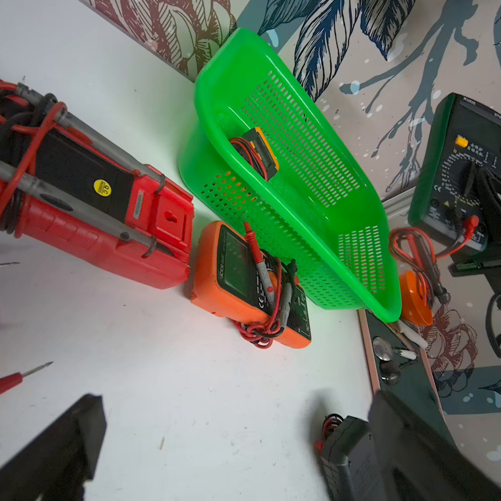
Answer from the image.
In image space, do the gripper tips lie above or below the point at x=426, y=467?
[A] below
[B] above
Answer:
B
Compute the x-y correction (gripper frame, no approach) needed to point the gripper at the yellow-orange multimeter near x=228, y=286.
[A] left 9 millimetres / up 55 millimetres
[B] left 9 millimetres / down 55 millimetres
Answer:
B
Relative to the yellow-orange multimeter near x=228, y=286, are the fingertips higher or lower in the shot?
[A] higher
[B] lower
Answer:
B
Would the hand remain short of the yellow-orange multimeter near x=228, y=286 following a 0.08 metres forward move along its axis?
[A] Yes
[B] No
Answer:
A
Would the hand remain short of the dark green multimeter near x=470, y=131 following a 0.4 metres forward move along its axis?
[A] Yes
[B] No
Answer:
B
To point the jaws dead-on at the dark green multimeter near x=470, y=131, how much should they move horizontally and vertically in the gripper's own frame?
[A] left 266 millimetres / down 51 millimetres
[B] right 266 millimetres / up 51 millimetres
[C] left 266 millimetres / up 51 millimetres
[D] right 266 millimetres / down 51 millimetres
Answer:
B
